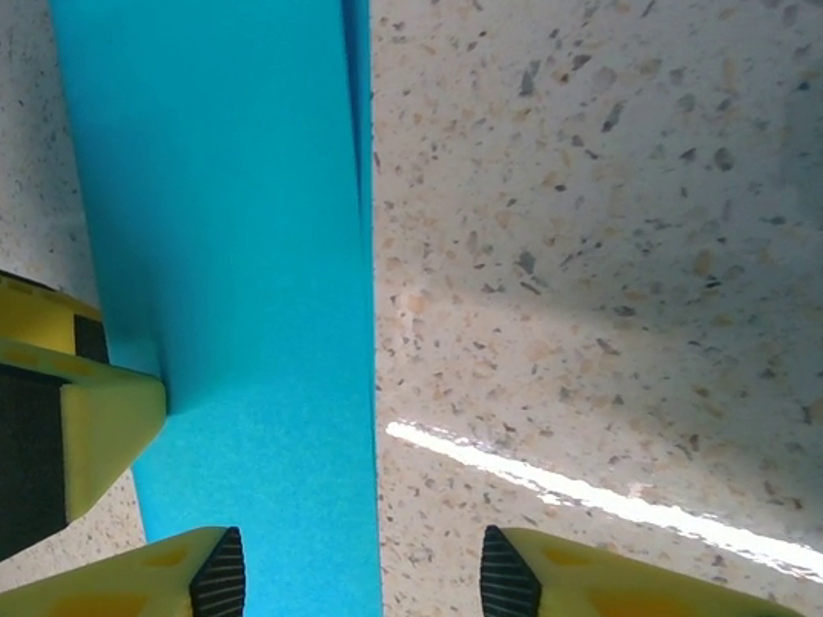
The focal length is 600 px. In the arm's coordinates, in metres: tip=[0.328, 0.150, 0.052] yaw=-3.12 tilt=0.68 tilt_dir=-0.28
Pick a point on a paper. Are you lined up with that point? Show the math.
Paper: at (231, 266)
Where the gripper would land if lowered vertically: (493, 449)
Gap right in the picture ~ -0.072 m
Gap up in the picture ~ 0.033 m
Picture right, in the arm's axes = (cos(yaw), sin(yaw)) = (cos(-3.12), sin(-3.12)) = (-1.000, -0.022)
Picture up, in the arm's axes = (-sin(yaw), cos(yaw)) = (0.022, -1.000)
Move = gap right * picture right + gap up * picture up = -0.072 * (-1.000, -0.022) + 0.033 * (0.022, -1.000) = (0.073, -0.031) m
Target = tip + move = (0.328, 0.150) + (0.073, -0.031) = (0.401, 0.119) m
Length of the move = sqrt(0.073**2 + (-0.031)**2) = 0.079 m
Lined up (within 0.02 m)? 0.079 >= 0.02, so no
